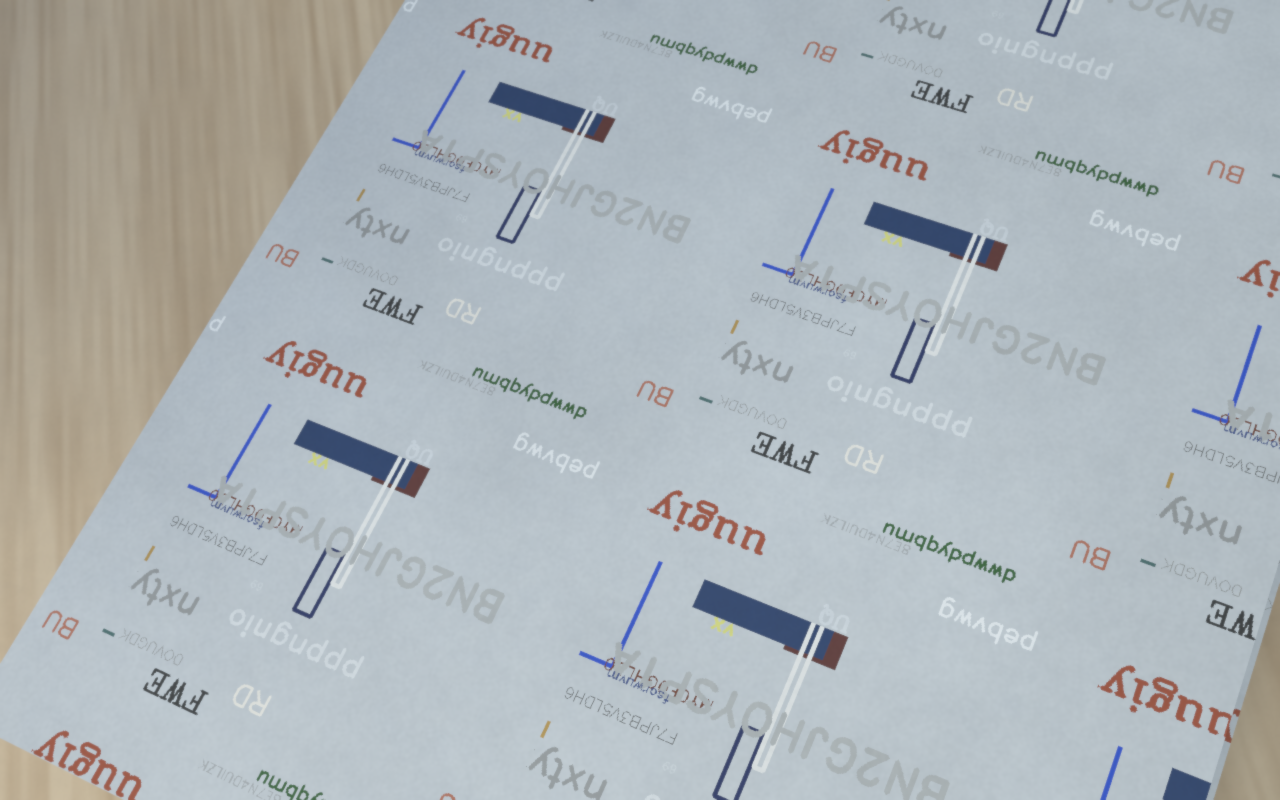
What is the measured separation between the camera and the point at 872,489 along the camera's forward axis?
0.218 metres

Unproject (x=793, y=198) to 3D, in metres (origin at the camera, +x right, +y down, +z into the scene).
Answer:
(0.024, -0.032, 0.239)

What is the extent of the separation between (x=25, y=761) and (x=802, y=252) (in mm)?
151

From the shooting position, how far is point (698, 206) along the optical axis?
0.240 meters

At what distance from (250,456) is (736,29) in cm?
10.7

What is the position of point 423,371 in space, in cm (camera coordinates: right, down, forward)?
(-3.4, -0.4, 23.4)

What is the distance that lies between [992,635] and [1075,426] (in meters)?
0.034

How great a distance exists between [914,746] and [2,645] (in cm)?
15.4

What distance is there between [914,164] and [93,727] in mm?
151

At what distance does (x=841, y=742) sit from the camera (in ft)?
0.667

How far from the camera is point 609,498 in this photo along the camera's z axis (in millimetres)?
222

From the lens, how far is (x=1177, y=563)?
0.208 metres

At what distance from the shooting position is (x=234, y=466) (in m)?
0.230

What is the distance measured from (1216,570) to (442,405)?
0.115 m

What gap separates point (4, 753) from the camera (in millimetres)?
246

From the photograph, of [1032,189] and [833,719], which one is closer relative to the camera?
[833,719]

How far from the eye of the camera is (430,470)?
0.743ft

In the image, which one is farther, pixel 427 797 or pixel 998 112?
pixel 998 112

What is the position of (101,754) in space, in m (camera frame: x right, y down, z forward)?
(-0.077, 0.051, 0.214)

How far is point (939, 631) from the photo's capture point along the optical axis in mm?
208
